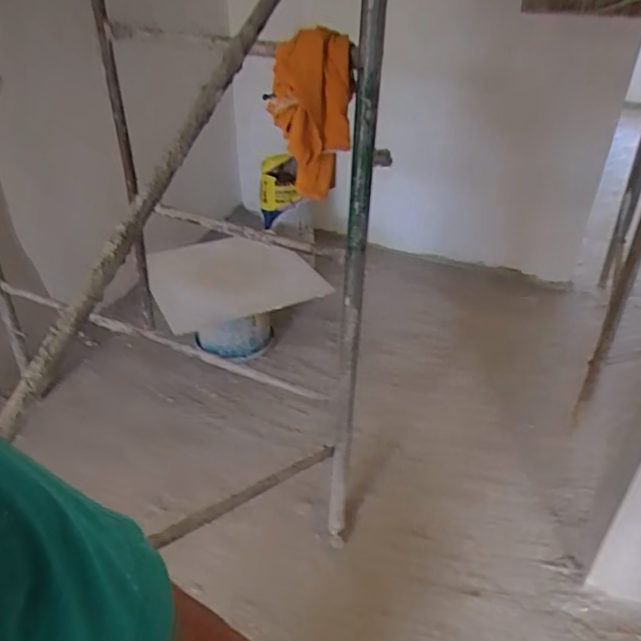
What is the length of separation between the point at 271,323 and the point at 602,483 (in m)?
1.356

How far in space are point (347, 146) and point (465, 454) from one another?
1281 mm

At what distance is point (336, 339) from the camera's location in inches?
95.81

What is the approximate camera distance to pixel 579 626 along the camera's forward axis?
56.86 inches

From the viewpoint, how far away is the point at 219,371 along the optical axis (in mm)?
2280

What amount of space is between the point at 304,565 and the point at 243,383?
2.505ft

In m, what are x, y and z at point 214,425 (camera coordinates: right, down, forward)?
(-0.391, 0.386, 2.079)

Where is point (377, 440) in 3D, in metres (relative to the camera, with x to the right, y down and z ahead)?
(0.199, 0.418, 1.967)

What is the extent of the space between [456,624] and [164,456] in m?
1.140

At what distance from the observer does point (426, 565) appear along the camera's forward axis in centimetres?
157.0

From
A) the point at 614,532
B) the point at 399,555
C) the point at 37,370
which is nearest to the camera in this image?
the point at 37,370

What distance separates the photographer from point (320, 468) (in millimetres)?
1805

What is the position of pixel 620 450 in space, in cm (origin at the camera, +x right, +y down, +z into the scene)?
(97.0, 42.0, 183.0)

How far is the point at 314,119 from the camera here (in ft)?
3.132

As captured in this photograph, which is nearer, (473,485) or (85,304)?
(85,304)

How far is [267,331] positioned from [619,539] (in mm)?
1516

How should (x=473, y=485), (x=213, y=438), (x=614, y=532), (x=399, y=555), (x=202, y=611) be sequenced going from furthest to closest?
(x=213, y=438) > (x=473, y=485) > (x=399, y=555) > (x=614, y=532) > (x=202, y=611)

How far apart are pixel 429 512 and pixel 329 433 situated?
448 millimetres

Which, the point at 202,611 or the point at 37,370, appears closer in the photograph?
the point at 202,611

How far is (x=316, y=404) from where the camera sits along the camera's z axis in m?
2.003

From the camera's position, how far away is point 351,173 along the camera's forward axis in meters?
1.058

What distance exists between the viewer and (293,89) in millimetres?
962

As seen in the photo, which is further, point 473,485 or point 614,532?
point 473,485
